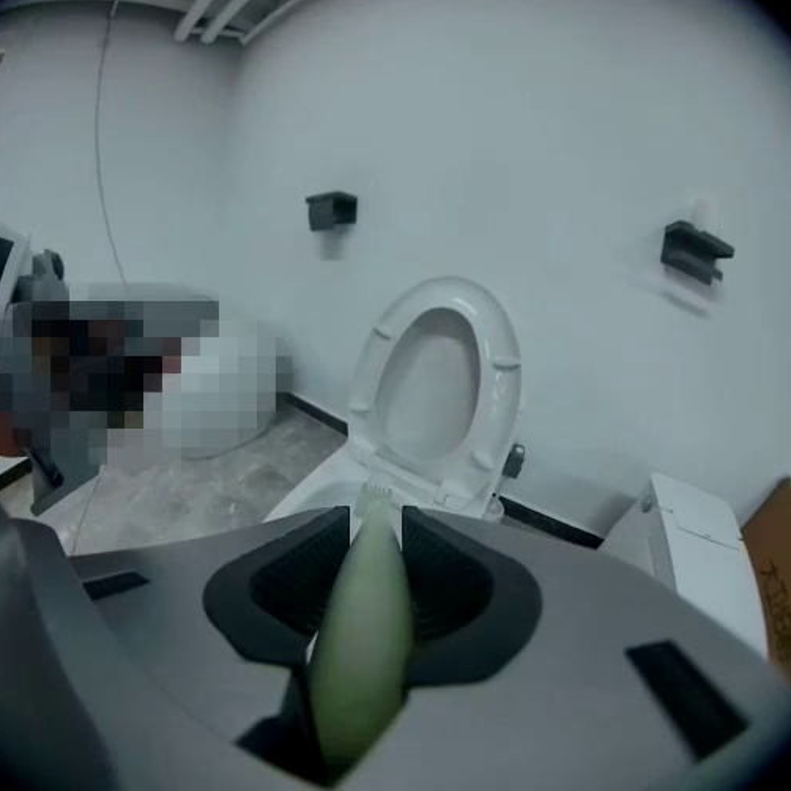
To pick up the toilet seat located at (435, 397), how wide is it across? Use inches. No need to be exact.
13 inches wide.
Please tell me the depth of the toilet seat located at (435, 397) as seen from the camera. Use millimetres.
About 501 millimetres from the camera.
